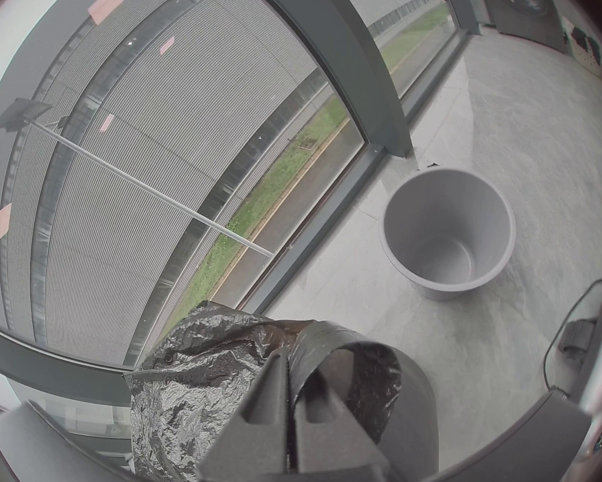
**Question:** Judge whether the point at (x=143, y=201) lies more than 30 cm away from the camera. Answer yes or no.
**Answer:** Yes

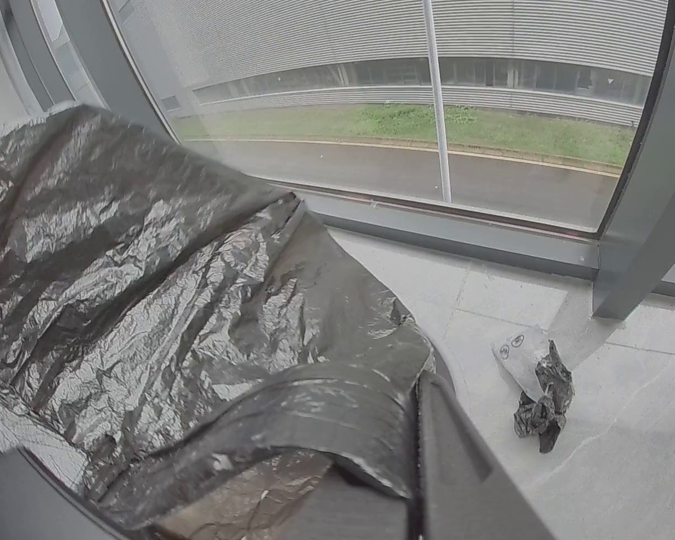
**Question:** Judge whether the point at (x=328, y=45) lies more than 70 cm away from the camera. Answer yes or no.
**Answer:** No

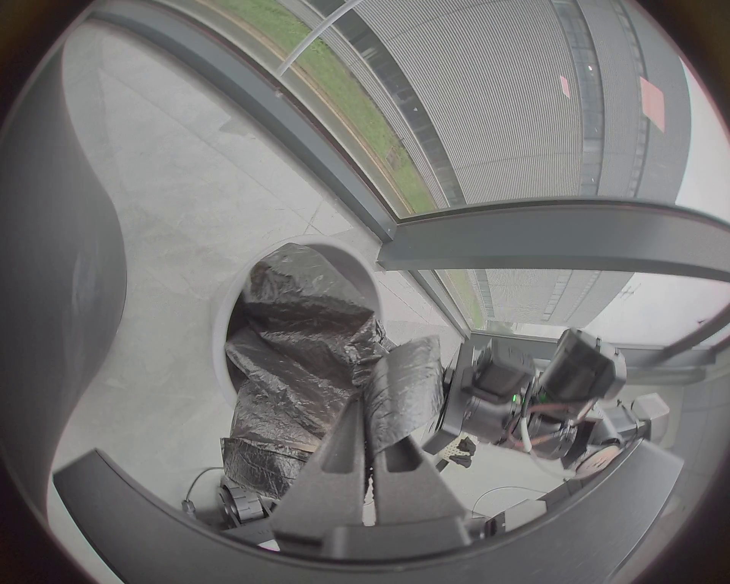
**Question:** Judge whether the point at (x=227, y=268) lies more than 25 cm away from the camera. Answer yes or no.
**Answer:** Yes

